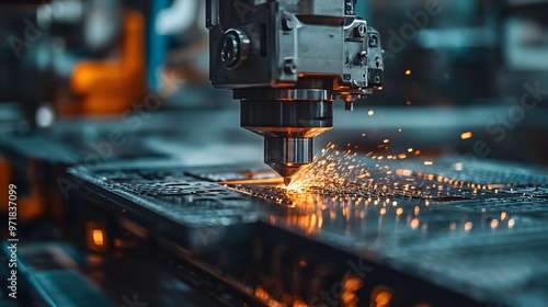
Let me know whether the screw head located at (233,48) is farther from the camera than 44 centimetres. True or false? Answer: true
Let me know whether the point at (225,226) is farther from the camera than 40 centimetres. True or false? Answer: true
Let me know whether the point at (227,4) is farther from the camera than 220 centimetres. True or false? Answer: false
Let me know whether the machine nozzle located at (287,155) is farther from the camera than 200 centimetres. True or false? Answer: false
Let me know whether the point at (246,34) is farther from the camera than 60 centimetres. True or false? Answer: true
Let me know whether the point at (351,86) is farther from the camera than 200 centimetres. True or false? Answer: false
